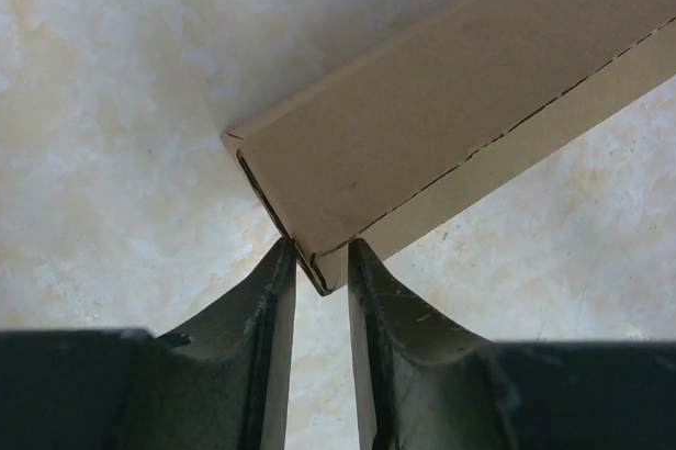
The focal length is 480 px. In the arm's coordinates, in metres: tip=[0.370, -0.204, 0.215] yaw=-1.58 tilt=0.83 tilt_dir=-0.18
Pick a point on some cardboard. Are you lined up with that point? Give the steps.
Cardboard: at (383, 149)
Going straight down, the gripper lands at: (315, 243)
Gap right in the image ~ 0.029 m
Gap up in the image ~ 0.032 m
Image right, in the arm's axes = (cos(yaw), sin(yaw)) = (cos(-1.58), sin(-1.58)) = (-0.009, -1.000)
Image up, in the arm's axes = (-sin(yaw), cos(yaw)) = (1.000, -0.009)
Move = gap right * image right + gap up * image up = 0.029 * (-0.009, -1.000) + 0.032 * (1.000, -0.009) = (0.032, -0.029) m
New position = tip + move = (0.370, -0.204) + (0.032, -0.029) = (0.402, -0.233) m
Length of the move = sqrt(0.032**2 + (-0.029)**2) = 0.043 m
Lined up (within 0.02 m)? 0.043 >= 0.02, so no
